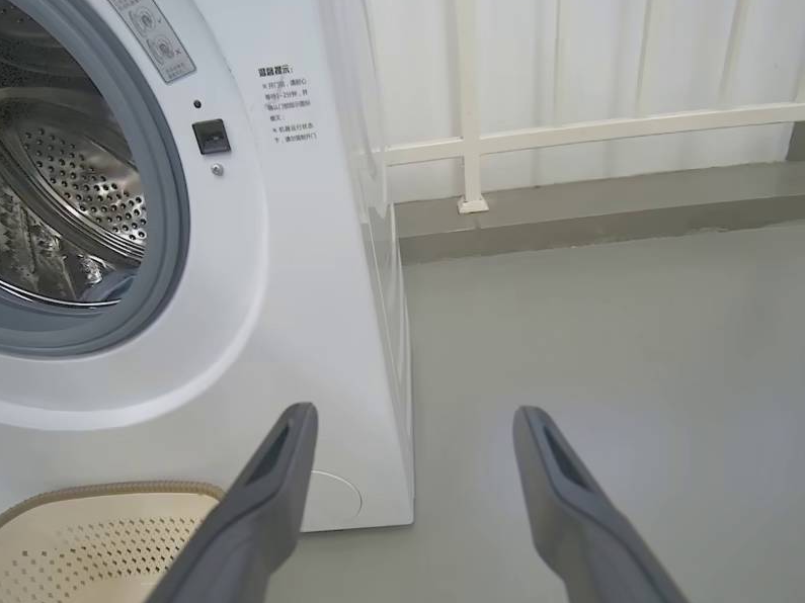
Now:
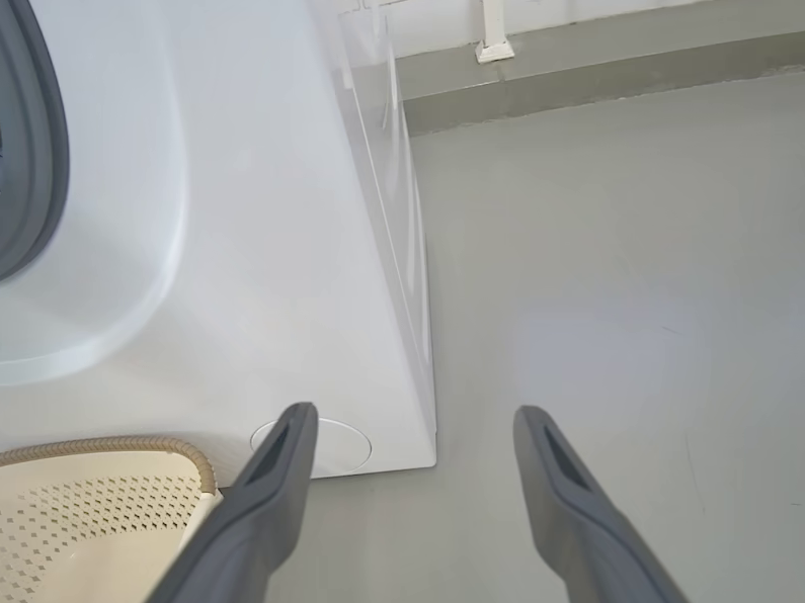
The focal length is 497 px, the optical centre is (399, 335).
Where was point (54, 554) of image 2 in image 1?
[72, 592]
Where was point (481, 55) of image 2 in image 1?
[462, 207]
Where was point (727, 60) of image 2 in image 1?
[656, 221]
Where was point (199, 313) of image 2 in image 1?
[250, 377]
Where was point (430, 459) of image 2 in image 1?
[409, 518]
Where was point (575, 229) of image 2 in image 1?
[533, 344]
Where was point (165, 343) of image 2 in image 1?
[219, 399]
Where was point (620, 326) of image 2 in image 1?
[565, 420]
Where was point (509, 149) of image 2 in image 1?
[484, 280]
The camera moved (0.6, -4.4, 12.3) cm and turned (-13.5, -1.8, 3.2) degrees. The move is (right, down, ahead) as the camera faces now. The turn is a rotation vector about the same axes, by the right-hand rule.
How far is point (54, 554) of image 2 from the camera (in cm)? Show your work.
In image 1: (72, 592)
Lens distortion: too large to triangulate
Estimated depth ≈ 46.8 cm
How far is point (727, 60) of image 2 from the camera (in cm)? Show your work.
In image 1: (656, 221)
Lens distortion: too large to triangulate
Estimated depth ≈ 75.0 cm
